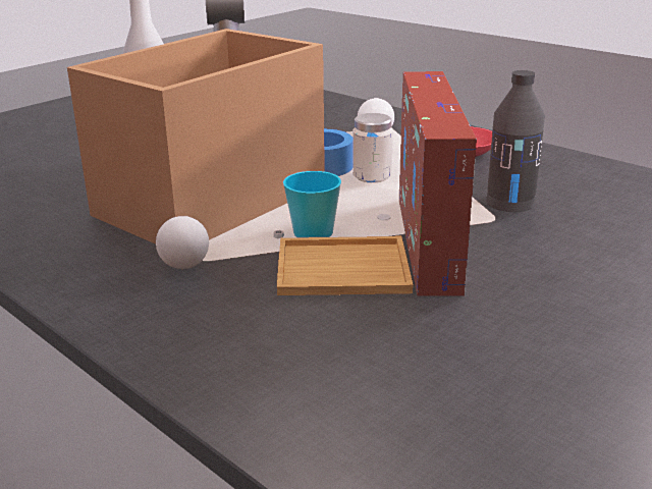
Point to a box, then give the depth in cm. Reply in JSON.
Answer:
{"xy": [435, 182], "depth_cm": 86.9}

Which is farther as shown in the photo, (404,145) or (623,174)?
(623,174)

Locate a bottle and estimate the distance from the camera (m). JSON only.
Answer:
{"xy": [515, 147], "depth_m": 1.101}

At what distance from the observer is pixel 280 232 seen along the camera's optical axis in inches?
42.59

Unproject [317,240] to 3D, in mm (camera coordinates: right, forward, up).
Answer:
(-12, 1045, 5)

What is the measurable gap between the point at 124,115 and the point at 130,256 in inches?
7.22

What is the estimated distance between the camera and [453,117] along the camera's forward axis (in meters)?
0.911

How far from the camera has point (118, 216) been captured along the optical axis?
1.100 meters

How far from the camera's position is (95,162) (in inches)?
42.91

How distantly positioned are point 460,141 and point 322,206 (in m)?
0.248

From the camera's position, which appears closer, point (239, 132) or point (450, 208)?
point (450, 208)

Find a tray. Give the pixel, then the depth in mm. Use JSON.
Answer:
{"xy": [342, 266], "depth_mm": 995}

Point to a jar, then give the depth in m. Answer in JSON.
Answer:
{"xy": [372, 148], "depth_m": 1.216}

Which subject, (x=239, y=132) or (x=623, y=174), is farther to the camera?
(x=623, y=174)

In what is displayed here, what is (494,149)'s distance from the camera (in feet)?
3.692

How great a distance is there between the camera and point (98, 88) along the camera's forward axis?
1.021 m

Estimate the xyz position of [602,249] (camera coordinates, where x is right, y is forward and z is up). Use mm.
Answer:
(355, 1038, -6)

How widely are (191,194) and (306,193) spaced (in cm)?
15.0

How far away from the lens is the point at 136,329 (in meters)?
0.874

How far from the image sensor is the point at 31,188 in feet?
4.092

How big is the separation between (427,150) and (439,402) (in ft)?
0.881
